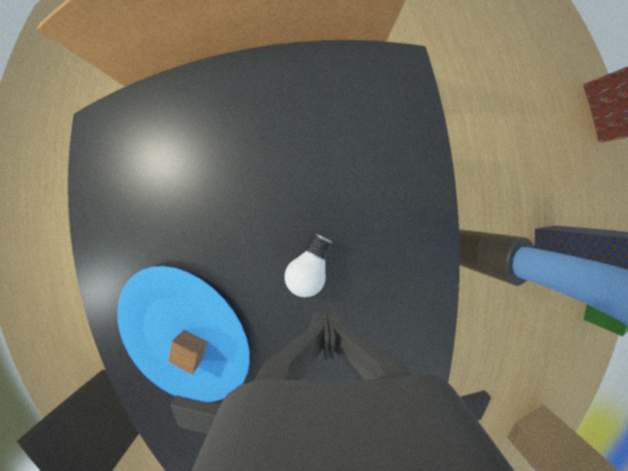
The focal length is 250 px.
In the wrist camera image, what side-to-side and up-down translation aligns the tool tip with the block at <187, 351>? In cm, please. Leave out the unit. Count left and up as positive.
(19.3, -13.6)
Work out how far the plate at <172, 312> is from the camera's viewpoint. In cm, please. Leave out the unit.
34.8
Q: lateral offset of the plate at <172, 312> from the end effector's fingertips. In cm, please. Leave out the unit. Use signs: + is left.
23.6
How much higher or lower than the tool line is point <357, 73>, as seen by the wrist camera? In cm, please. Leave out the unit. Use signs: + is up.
28.1
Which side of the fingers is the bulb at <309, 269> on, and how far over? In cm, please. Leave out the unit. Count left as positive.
1.2
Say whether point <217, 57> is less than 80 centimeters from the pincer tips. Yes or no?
Yes.
